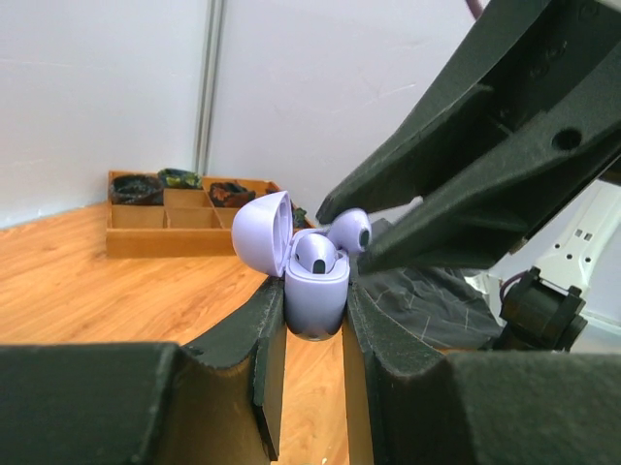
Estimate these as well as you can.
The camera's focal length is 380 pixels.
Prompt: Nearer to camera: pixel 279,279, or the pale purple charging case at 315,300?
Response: pale purple charging case at 315,300

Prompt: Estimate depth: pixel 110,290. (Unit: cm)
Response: 50

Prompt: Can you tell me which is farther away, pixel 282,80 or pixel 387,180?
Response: pixel 282,80

